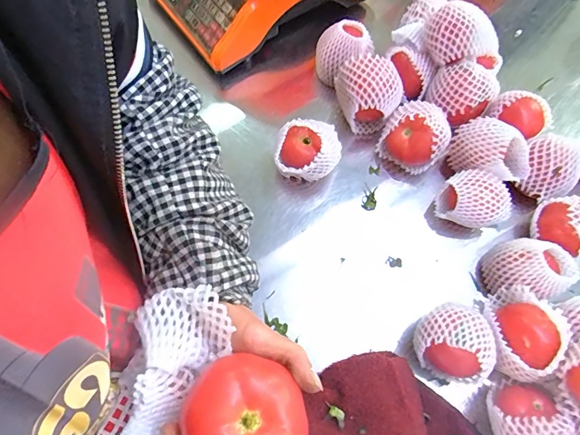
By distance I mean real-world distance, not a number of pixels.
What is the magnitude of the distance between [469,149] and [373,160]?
0.399 feet

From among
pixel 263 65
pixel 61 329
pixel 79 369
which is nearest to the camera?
pixel 61 329

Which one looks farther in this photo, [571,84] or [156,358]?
[571,84]

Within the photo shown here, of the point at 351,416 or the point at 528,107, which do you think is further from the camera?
the point at 528,107

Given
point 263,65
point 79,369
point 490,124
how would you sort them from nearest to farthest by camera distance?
point 79,369 → point 490,124 → point 263,65

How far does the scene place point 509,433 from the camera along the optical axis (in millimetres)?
372

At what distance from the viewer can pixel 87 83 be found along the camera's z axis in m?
0.176

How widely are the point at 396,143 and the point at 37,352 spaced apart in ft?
1.494

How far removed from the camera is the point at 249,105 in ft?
1.944

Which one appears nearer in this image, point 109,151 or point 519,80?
point 109,151

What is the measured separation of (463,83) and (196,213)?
1.293 feet

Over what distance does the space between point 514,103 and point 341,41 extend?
0.784 ft

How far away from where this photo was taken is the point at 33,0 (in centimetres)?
15.0

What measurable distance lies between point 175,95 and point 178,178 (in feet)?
0.234

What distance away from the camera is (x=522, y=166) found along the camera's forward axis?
485 millimetres

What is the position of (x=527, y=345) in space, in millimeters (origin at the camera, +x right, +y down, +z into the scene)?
(236, 127, 398)

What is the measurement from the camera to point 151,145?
301 millimetres

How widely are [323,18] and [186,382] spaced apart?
1.897ft

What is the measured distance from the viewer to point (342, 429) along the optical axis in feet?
1.227

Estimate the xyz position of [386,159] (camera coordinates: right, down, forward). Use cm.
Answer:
(13.2, -7.9, 54.6)

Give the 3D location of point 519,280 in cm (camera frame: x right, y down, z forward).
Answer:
(24.7, 6.8, 43.1)

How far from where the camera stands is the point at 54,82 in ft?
0.557
